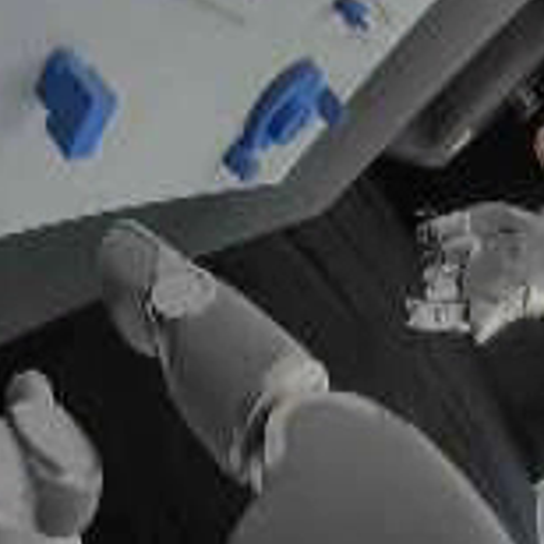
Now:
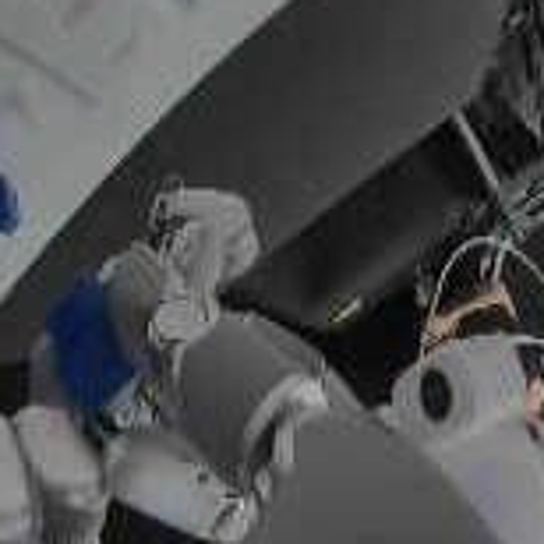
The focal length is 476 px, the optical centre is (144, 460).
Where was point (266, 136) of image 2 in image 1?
[448, 24]
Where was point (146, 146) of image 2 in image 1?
[388, 52]
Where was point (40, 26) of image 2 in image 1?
out of view
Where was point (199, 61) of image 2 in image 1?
out of view
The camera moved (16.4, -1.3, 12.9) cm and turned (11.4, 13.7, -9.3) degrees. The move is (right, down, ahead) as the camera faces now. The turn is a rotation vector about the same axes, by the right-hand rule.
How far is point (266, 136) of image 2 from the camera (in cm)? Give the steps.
Same point in image 1: (448, 24)
Lens distortion: too large to triangulate
Estimated depth ~ 36.5 cm
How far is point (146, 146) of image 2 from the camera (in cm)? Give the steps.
Same point in image 1: (388, 52)
Lens distortion: too large to triangulate
Estimated depth ~ 29.8 cm
